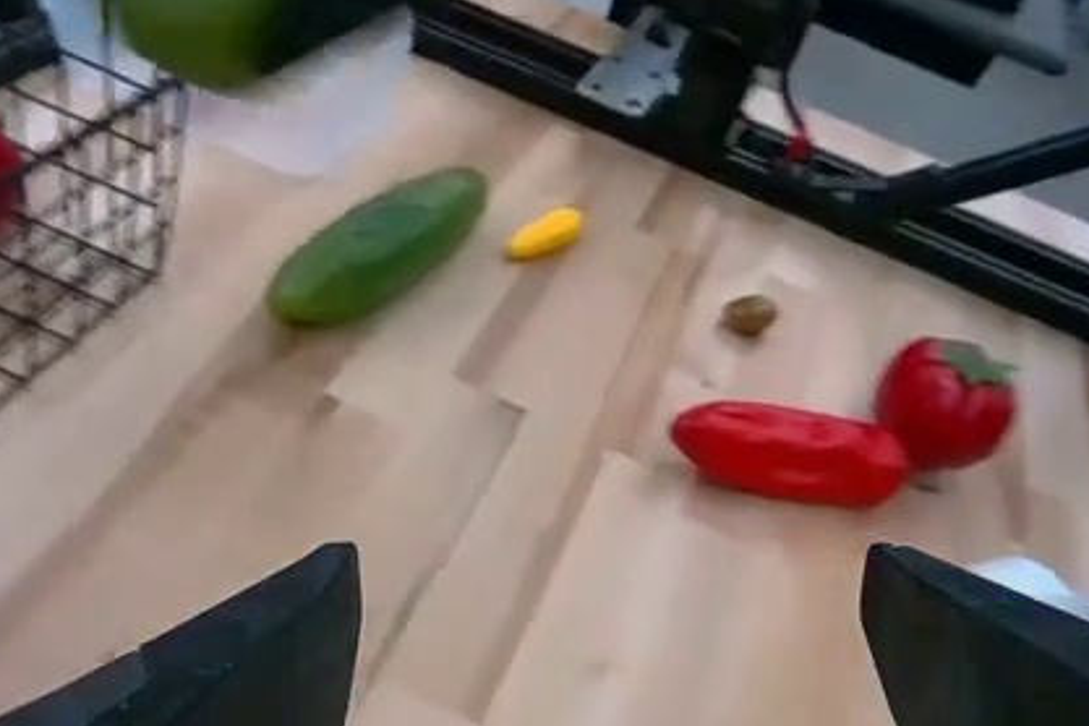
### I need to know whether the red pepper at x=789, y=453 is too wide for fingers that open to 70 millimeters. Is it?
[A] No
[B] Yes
A

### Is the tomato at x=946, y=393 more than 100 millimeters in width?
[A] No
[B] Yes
A

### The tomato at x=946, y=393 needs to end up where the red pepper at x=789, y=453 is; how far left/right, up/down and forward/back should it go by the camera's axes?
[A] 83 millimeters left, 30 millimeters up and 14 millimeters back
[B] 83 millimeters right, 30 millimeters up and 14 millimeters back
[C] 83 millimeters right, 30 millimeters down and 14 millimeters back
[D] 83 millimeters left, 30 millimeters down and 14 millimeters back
D

